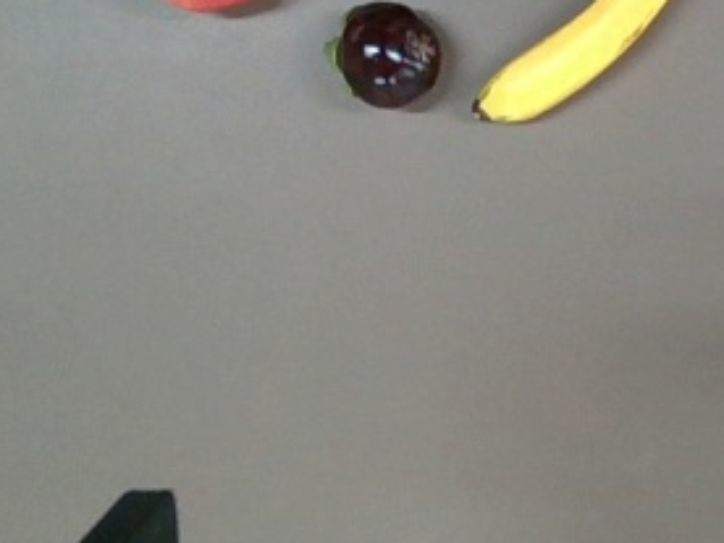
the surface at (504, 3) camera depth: 0.597 metres.
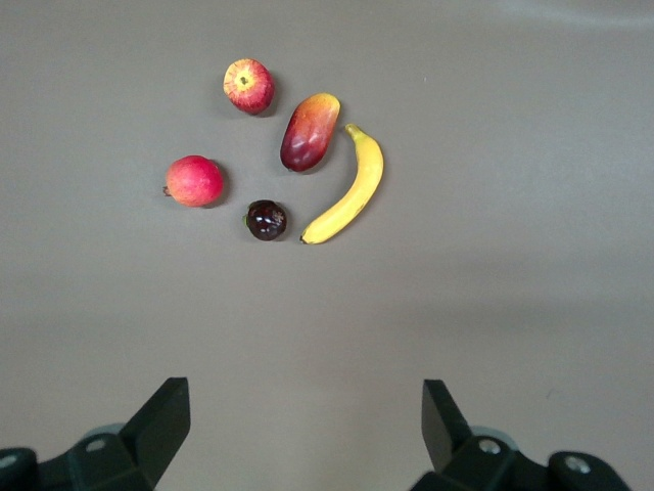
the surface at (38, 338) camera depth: 0.662 metres.
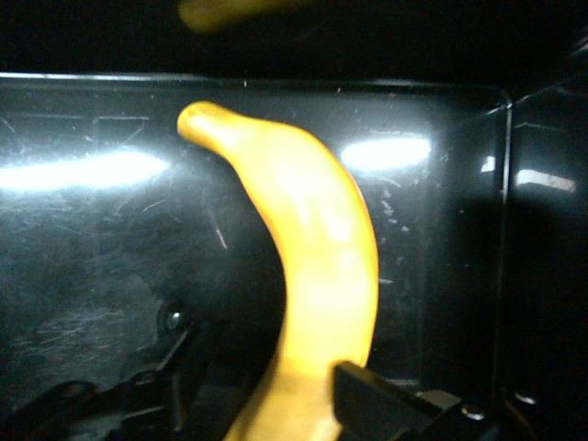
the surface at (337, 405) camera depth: 0.126 metres.
